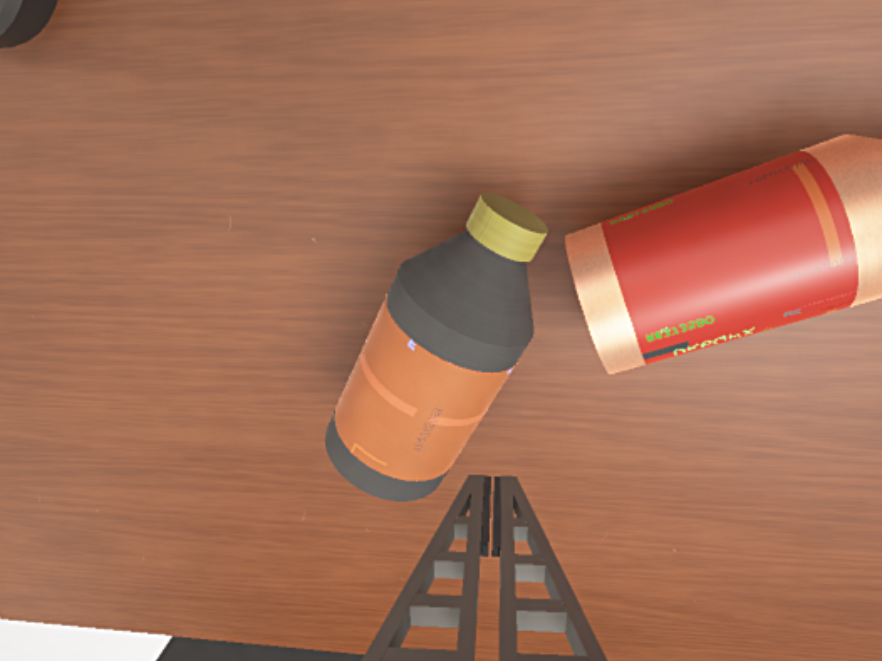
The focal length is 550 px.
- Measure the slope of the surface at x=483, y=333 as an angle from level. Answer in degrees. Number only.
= 38
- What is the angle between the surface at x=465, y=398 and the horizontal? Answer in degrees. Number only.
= 32
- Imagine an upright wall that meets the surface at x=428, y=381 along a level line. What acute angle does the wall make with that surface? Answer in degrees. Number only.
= 90
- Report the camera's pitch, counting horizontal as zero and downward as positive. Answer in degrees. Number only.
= 61
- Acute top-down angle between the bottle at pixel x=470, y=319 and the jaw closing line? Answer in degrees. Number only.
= 64
